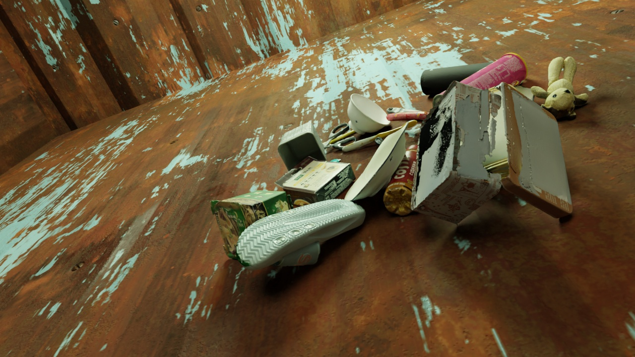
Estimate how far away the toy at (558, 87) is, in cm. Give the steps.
Opposite edges: (575, 62), (541, 106)
Real size across the view ≈ 10.8 cm
Size in the image = √((575 − 541)² + (106 − 62)²) = 56 px
Focal length ≈ 460 px
Distance from the camera = focal length × real size / size in the image = 460 × 10.8 / 56 = 88.7 cm
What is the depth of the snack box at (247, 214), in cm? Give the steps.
Opposite edges: (217, 223), (290, 207)
Real size across the view ≈ 13.8 cm
Size in the image = √((290 − 217)² + (223 − 207)²) = 75 px
Distance from the camera = focal length × real size / size in the image = 460 × 13.8 / 75 = 84.6 cm
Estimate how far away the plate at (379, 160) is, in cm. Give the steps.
Opposite edges: (408, 122), (353, 200)
Real size across the view ≈ 17.5 cm
Size in the image = √((408 − 353)² + (200 − 122)²) = 95 px
Distance from the camera = focal length × real size / size in the image = 460 × 17.5 / 95 = 84.7 cm
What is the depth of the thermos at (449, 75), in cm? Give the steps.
Opposite edges: (428, 96), (488, 62)
Real size across the view ≈ 17.4 cm
Size in the image = √((488 − 428)² + (96 − 62)²) = 69 px
Distance from the camera = focal length × real size / size in the image = 460 × 17.4 / 69 = 116.0 cm
